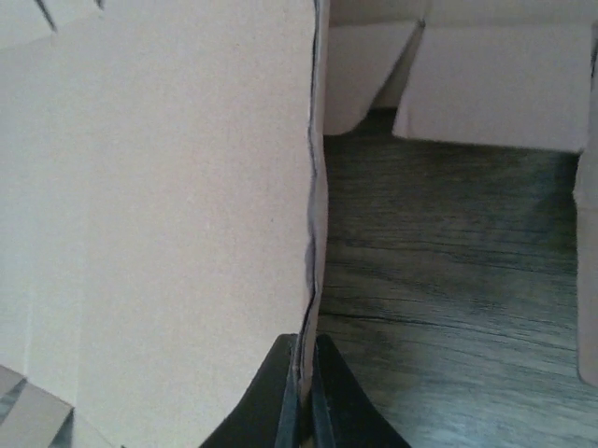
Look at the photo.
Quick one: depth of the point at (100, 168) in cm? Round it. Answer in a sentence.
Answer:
That's 24 centimetres.
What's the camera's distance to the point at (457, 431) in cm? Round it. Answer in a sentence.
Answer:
The depth is 14 centimetres.
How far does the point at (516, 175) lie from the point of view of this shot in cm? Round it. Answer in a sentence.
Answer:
The point at (516, 175) sits about 14 centimetres away.
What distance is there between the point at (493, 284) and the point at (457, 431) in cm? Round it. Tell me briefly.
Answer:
About 6 centimetres apart.
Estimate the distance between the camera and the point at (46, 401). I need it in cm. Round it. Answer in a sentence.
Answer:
It's about 25 centimetres away.
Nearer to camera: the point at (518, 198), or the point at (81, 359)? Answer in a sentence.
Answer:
The point at (518, 198) sits closer.
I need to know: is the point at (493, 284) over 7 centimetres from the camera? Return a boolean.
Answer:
true
